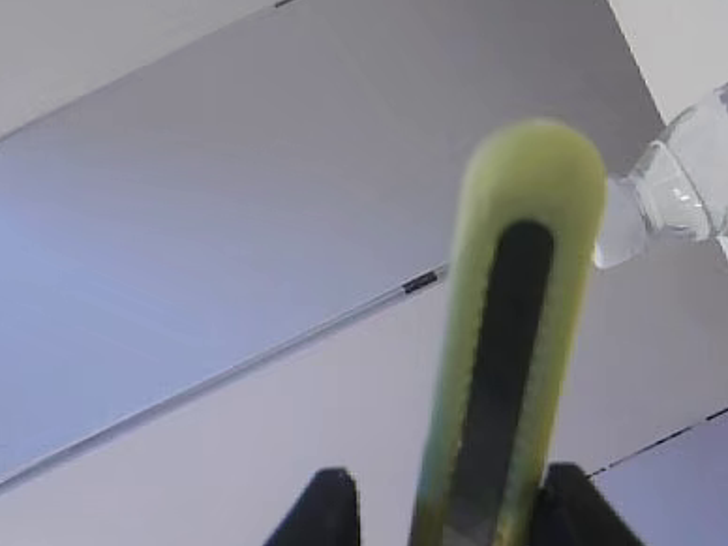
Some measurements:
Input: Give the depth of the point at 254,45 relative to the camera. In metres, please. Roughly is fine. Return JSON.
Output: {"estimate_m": 1.4}
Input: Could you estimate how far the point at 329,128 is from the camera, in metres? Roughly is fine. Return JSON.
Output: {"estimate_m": 1.4}
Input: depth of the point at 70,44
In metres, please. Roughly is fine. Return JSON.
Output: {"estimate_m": 1.4}
